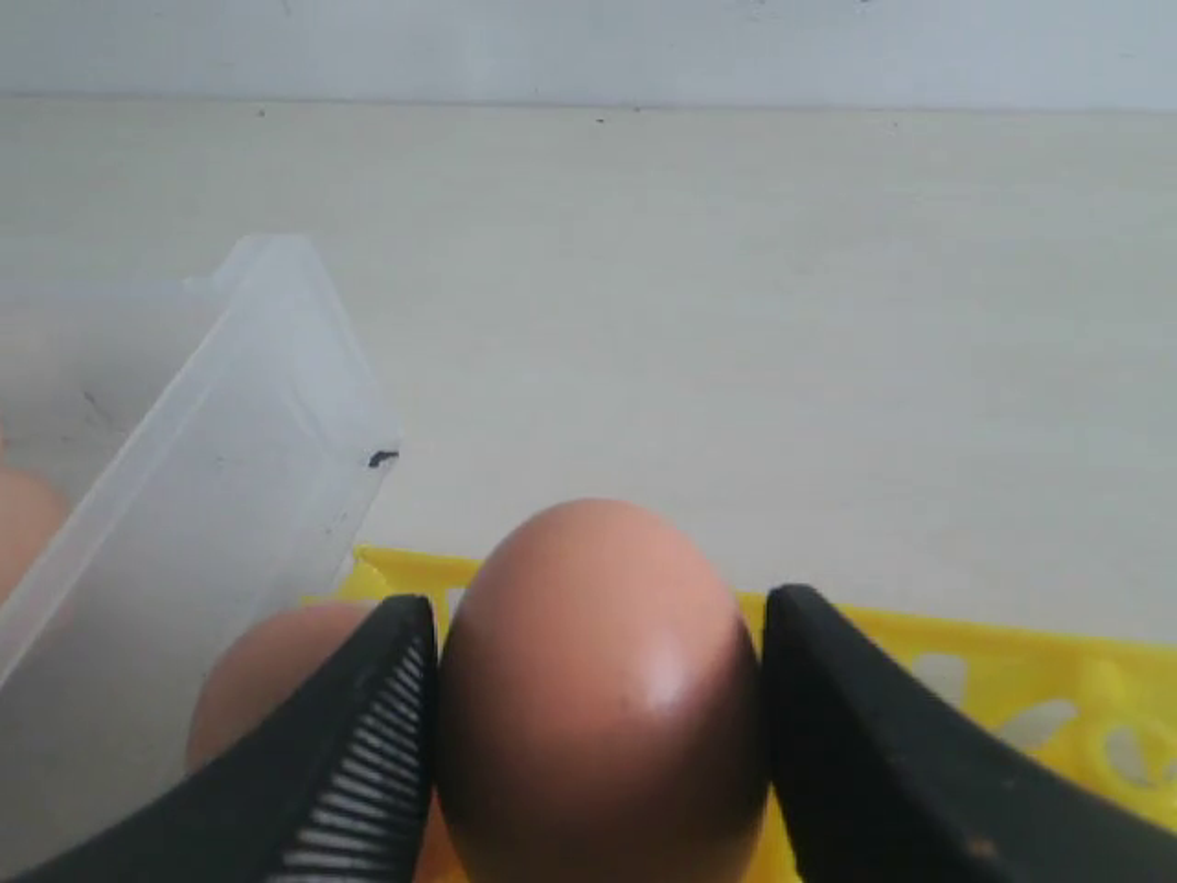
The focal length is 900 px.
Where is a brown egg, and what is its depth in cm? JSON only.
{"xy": [602, 736], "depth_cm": 9.4}
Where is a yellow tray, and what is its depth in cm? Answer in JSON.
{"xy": [1085, 703], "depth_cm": 15.3}
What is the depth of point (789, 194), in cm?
32.0
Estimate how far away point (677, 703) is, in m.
0.097
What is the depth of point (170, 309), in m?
0.214
